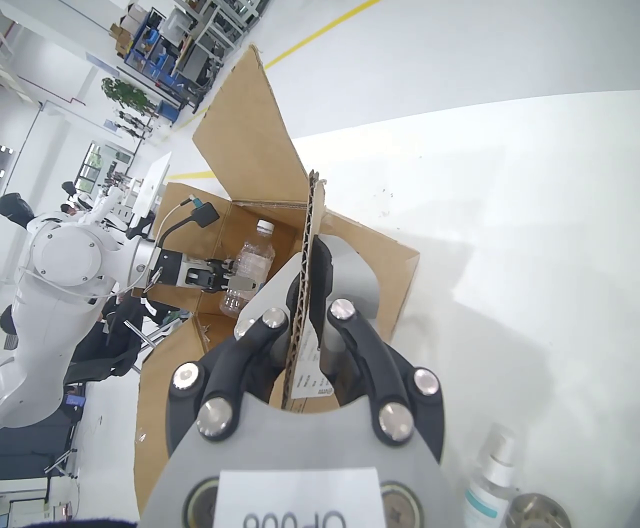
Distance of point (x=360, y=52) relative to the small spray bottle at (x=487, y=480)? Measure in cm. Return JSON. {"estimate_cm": 219}
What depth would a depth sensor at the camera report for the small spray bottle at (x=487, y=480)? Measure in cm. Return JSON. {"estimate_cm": 22}
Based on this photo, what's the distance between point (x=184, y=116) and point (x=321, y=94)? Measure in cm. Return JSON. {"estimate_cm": 474}
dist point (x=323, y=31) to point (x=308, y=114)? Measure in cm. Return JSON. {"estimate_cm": 99}
